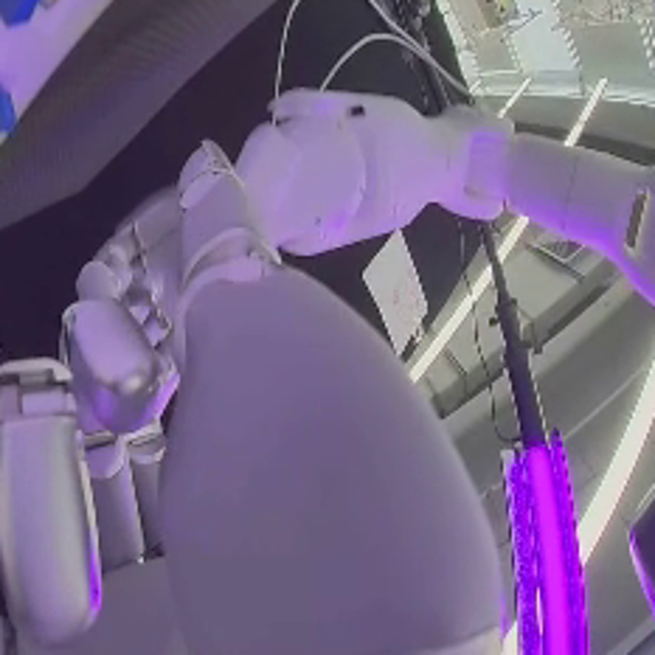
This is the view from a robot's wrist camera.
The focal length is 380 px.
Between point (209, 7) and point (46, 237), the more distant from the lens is point (46, 237).
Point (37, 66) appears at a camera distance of 17.9 cm.
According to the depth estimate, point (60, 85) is 23.2 cm from the camera.
